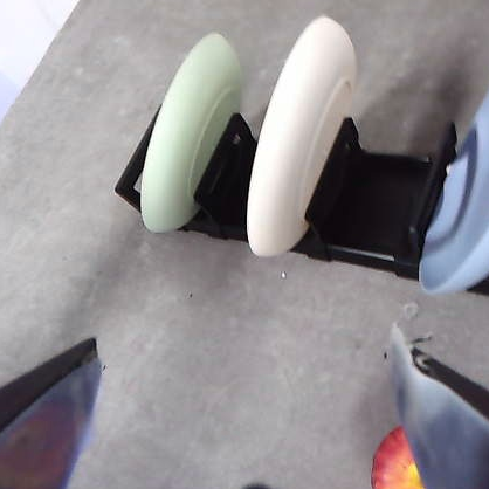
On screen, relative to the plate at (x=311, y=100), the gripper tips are lower.
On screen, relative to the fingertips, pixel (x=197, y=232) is higher.
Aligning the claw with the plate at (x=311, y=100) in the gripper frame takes 44 millimetres to the right and 38 millimetres up.
